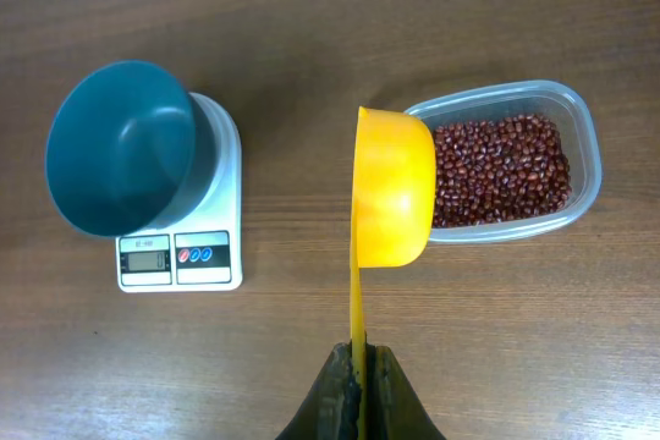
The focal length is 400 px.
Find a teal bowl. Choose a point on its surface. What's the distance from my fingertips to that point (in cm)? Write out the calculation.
Where the fingertips would meet: at (367, 365), depth ≈ 9.5 cm
Teal bowl: at (131, 152), depth ≈ 43.6 cm
Forward = object depth - fingertip depth = 43.6 - 9.5 = 34.1 cm
Right of the fingertips ≈ -26.2 cm
Down from the fingertips ≈ -10.9 cm
Distance = √(forward² + right² + down²) = √(34.1² + (-26.2)² + (-10.9)²) = 44.4 cm
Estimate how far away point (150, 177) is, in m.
0.430
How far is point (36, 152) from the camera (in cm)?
52.9
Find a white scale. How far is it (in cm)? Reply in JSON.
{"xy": [180, 257], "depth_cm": 43.0}
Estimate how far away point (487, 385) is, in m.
0.357
